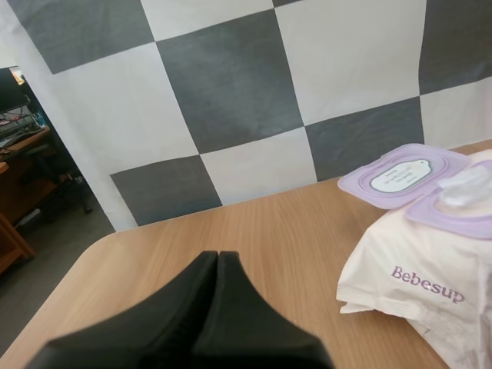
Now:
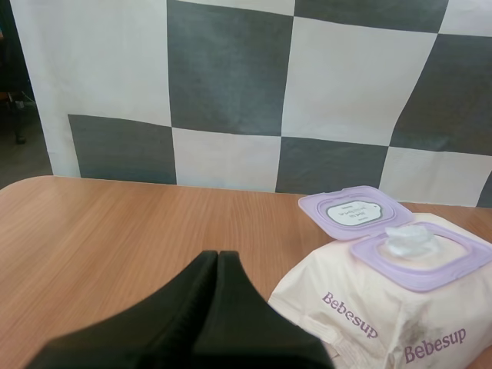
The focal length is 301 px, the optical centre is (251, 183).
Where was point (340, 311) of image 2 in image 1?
[415, 283]
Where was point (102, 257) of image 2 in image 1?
hidden
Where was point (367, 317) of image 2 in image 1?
[446, 282]
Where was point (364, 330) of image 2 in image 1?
[448, 296]
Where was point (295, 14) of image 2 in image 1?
[275, 6]
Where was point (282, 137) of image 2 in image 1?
[306, 127]
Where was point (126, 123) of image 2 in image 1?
[159, 165]
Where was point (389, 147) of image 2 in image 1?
[420, 96]
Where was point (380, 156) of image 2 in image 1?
[413, 109]
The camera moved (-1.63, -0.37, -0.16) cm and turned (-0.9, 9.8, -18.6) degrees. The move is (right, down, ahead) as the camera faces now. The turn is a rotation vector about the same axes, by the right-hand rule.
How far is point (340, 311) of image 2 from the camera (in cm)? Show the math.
Match in image 1: (415, 283)
Lens distortion: small
Corrected for the turn = (415, 283) rotated by (0.9, -9.8, 18.6) degrees = (318, 308)
Shift in x = 318 − 340 = -22 px
Pixels from centre = 318 − 251 = 67 px
Depth = (focal length × move right − pixels from centre × move ahead) / shift = (301 × (-1.63) − 67 × (-0.16)) / (-22) = (-490.63 − (-10.72)) / (-22) = -479.91 / (-22) = 21.8 cm
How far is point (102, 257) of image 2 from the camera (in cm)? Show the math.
Match in image 1: hidden, so can't triangulate
Depth by eye ≈ 31.6 cm
